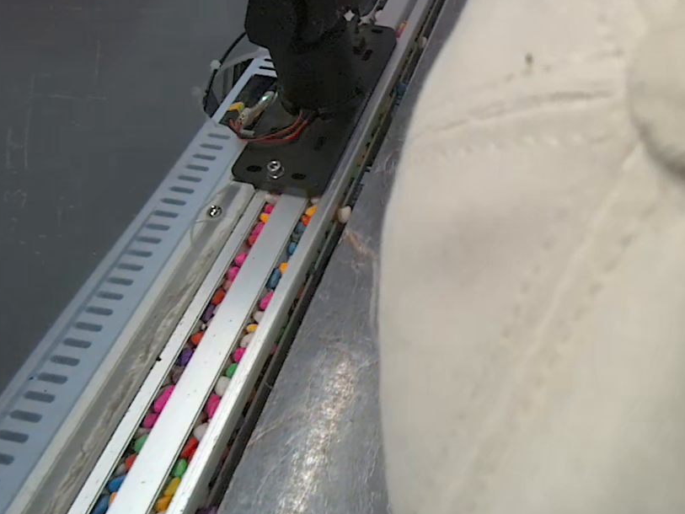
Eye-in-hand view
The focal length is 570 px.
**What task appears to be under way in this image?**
The task is not clear, but the camera is positioned close to a pale fabric item, possibly in order to handle it.

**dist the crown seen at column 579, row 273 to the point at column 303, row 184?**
39.9 cm

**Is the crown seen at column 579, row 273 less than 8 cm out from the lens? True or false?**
true

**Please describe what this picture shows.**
A pale, stitched fabric item resembling a cap fills the right side, beside a metal rail with colourful pebbles in its channels and a black device mounted on it.

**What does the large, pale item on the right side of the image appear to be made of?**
Stitched fabric

